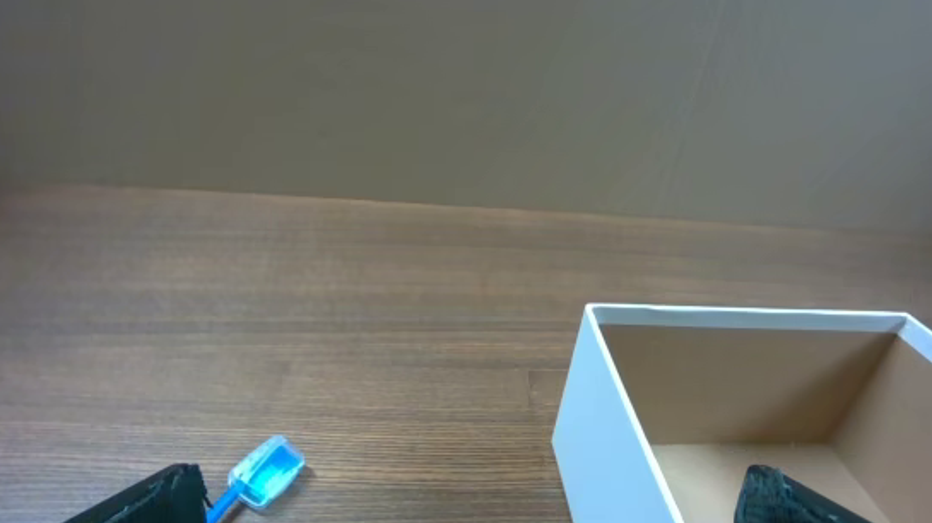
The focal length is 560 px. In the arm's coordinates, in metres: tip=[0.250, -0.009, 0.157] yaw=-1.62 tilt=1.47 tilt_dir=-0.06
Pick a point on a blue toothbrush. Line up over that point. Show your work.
Blue toothbrush: at (260, 477)
Going straight down, the gripper lands: below the image
Gap right in the image ≈ -0.095 m
Gap up in the image ≈ 0.126 m
Image right, in the arm's axes = (cos(yaw), sin(yaw)) = (cos(-1.62), sin(-1.62)) = (-0.049, -0.999)
Image up, in the arm's axes = (-sin(yaw), cos(yaw)) = (0.999, -0.049)
Move = gap right × image right + gap up × image up = -0.095 × (-0.049, -0.999) + 0.126 × (0.999, -0.049) = (0.131, 0.089) m
New position = tip + move = (0.250, -0.009) + (0.131, 0.089) = (0.381, 0.080) m
Distance to move = √(0.131² + 0.089²) = 0.158 m
Lined up before moving (within 0.02 m)? 0.158 ≥ 0.02, so no
